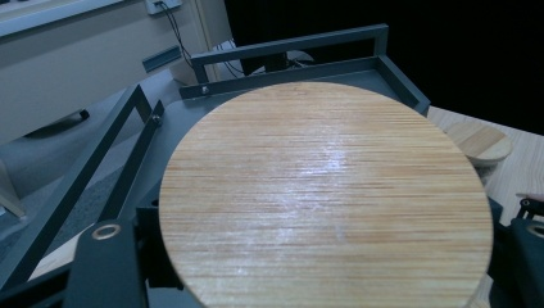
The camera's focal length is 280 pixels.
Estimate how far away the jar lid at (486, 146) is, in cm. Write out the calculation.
Actual size: about 5.4 cm
Opposite edges: (467, 124), (499, 161)
Size in the image = sqrt((499 - 467)^2 + (161 - 124)^2) = 49 px
Distance from the camera = focal length * actual size / size in the image = 280 * 5.4 / 49 = 30.9 cm
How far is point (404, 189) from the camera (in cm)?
6.8
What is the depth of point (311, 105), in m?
0.09
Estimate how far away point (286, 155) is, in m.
0.07
